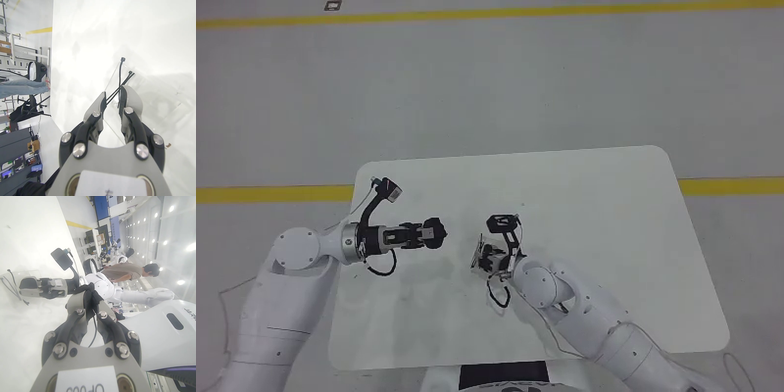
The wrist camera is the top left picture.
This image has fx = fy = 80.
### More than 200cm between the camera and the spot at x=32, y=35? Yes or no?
Yes

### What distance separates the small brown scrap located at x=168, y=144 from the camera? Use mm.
108mm

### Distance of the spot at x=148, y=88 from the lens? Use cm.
11.8cm

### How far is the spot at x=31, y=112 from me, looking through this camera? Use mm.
2408mm

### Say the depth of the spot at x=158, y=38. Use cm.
9.9cm

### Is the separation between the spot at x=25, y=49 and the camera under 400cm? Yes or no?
Yes

